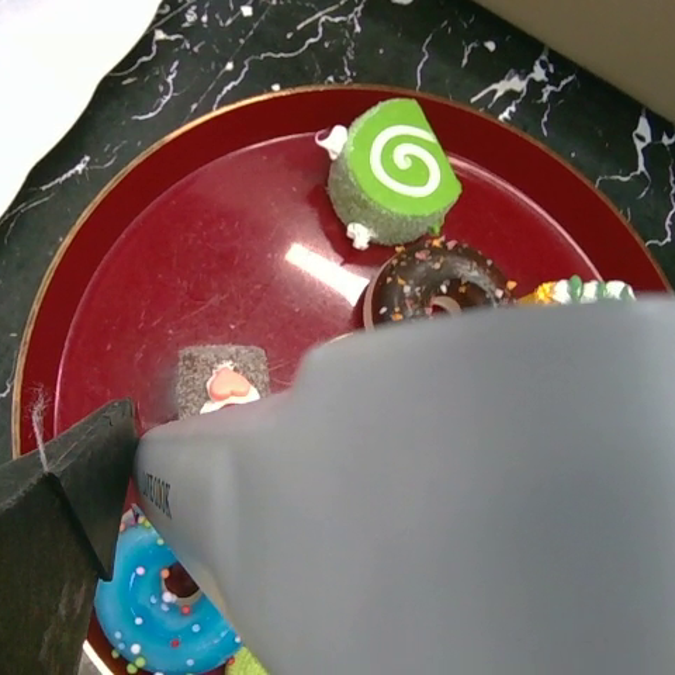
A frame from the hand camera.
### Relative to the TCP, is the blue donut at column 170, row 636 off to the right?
no

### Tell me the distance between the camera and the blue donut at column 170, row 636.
8.7 inches

